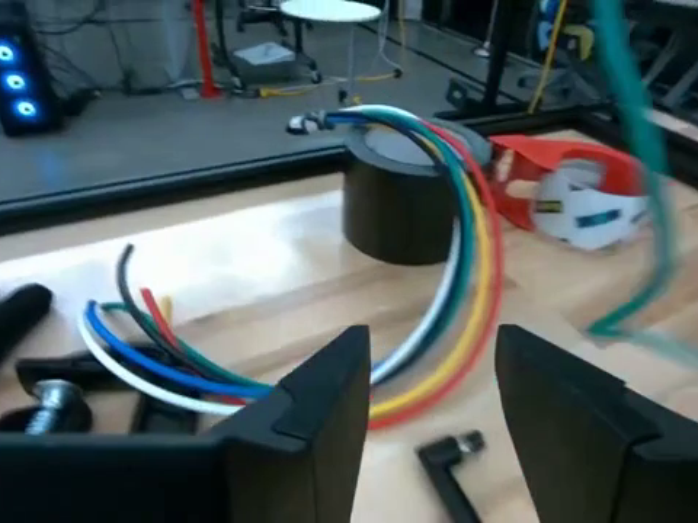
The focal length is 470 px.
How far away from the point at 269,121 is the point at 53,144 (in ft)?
3.487

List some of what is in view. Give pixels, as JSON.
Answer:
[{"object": "coloured cords", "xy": [454, 276]}]

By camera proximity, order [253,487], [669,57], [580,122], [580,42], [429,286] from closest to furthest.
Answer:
1. [253,487]
2. [429,286]
3. [580,122]
4. [669,57]
5. [580,42]

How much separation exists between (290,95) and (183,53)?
745 mm

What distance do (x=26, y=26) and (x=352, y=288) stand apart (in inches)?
104.82

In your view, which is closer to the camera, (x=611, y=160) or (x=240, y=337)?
(x=240, y=337)

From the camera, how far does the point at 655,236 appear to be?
1.232 feet

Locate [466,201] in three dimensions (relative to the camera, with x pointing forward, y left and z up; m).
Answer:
(0.276, -0.070, 0.036)

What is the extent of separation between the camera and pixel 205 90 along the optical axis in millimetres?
2982

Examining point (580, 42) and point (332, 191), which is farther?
point (580, 42)

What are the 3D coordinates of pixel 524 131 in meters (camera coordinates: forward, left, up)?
(0.539, -0.205, 0.152)

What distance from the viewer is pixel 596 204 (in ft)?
1.089

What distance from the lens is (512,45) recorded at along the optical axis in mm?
3486

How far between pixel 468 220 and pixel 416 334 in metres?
0.075

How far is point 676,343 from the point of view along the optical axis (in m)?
0.285

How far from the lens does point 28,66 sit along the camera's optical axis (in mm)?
2329

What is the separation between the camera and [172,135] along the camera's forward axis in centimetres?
248.3

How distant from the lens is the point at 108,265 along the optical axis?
33.1 cm
